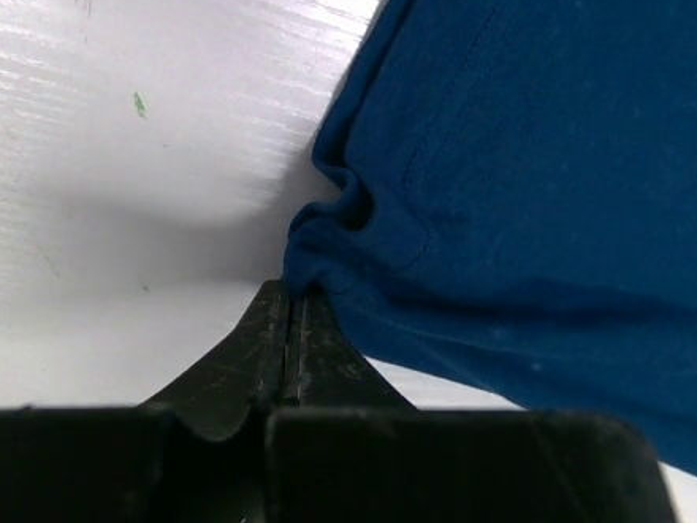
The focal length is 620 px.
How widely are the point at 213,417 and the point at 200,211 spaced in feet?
0.27

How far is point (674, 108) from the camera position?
171 mm

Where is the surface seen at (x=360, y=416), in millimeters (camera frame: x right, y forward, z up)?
(1, 35, -8)

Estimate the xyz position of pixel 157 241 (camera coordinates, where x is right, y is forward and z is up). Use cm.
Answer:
(-4.6, 14.6, 0.5)

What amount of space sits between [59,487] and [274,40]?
11.9 centimetres

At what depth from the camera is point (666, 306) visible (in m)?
0.20

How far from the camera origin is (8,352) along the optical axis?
0.482ft

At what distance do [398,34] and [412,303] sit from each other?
0.235ft

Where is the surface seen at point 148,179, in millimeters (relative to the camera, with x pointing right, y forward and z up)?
(-46, 139, 19)

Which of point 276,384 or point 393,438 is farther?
point 276,384

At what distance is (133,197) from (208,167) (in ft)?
0.06

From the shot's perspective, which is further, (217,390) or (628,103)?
(628,103)

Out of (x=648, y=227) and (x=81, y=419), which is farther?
(x=648, y=227)

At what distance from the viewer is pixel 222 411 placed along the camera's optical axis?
2.96 inches

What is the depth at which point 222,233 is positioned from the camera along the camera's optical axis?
15.0 centimetres

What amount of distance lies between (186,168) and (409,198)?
56mm

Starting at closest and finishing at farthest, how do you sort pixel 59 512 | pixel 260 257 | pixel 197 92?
pixel 59 512
pixel 197 92
pixel 260 257

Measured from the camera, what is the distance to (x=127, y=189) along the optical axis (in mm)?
138

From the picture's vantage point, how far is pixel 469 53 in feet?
0.48

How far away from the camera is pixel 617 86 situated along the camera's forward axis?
163mm

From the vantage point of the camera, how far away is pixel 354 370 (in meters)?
0.09

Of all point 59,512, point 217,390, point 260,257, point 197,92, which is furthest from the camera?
point 260,257
